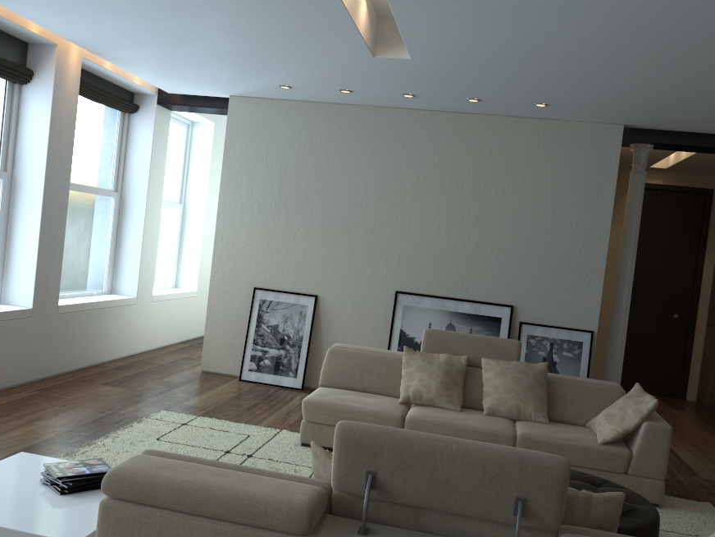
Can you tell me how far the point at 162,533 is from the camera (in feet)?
7.99

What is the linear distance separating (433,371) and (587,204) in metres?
2.64

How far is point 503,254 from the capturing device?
7.29 m

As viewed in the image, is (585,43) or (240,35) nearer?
(585,43)

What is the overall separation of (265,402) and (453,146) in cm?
314

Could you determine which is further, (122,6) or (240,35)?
(240,35)

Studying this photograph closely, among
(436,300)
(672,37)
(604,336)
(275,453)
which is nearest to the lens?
(672,37)

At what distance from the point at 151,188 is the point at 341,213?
7.77 ft

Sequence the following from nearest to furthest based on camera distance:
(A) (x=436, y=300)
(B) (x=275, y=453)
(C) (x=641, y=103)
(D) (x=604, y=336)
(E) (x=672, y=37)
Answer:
(E) (x=672, y=37) < (B) (x=275, y=453) < (C) (x=641, y=103) < (A) (x=436, y=300) < (D) (x=604, y=336)

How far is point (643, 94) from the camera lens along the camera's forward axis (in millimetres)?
5862

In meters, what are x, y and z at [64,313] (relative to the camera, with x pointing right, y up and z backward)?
(-2.81, -0.43, -6.87)

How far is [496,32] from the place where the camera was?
4.66 metres

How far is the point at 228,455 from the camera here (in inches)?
196

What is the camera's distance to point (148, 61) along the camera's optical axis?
6581 millimetres

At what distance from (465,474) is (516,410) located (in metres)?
3.20

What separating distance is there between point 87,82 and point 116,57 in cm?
93

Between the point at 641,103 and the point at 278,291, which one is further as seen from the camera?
the point at 278,291

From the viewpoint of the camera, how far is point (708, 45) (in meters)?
4.49

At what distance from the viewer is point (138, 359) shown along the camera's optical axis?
26.7 ft

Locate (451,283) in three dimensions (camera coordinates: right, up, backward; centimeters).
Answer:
(95, -15, -739)

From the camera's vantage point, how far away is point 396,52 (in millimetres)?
5554

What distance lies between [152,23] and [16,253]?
2.51 meters

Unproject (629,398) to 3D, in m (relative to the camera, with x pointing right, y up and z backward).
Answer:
(1.94, -0.93, -5.26)
